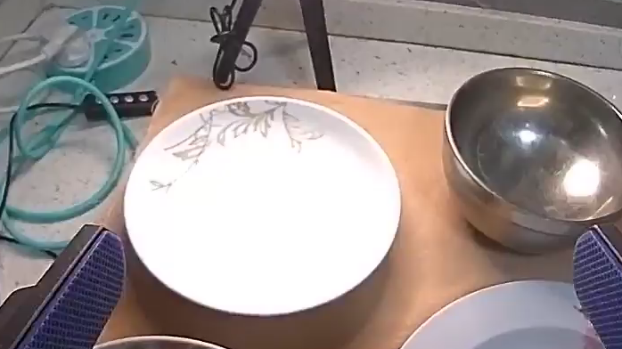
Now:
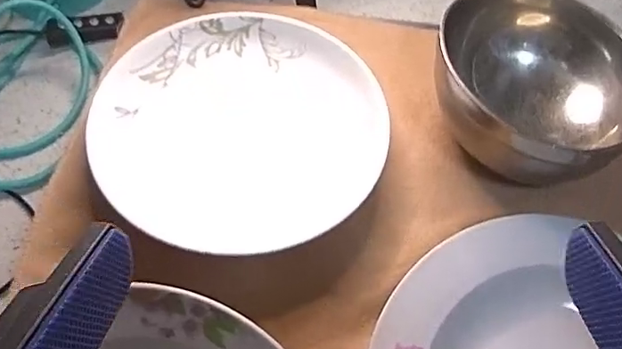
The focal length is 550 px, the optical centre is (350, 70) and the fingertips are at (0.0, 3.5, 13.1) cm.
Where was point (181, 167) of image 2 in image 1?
[210, 236]
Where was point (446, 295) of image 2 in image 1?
out of view
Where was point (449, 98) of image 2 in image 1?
[454, 176]
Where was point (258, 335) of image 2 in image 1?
out of view
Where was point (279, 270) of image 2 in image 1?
[296, 329]
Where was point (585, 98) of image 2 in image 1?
[582, 172]
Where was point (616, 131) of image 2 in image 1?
[611, 202]
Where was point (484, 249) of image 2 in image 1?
[486, 312]
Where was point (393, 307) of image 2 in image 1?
out of view
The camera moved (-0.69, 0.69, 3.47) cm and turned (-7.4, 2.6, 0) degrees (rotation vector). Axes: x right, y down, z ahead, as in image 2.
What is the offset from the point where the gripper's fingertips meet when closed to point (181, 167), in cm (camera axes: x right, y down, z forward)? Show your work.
Same point in image 1: (210, 236)
Lens distortion: small
With the camera's turn undone = (210, 236) rotated by (7.4, -2.6, 0) degrees = (188, 163)
Parallax in x = 188 - 181 = 7 px, too small to triangulate
Estimated depth ≈ 31.4 cm
Right of the camera ≈ -10.1 cm
Down from the camera ≈ 5.8 cm
Offset = (right, down, depth) - fingertips = (-10.1, 5.8, 31.4) - (0.0, 3.5, 13.1) = (-10.1, 2.3, 18.3) cm
Between the fingers? no
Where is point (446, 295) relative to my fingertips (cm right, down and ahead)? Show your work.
Same point in image 1: out of view, so can't triangulate
Estimated depth ≈ 25.9 cm
Right of the camera ≈ 4.9 cm
Down from the camera ≈ 11.4 cm
Offset = (right, down, depth) - fingertips = (4.9, 11.4, 25.9) - (0.0, 3.5, 13.1) = (4.9, 7.9, 12.8) cm
Between the fingers? no
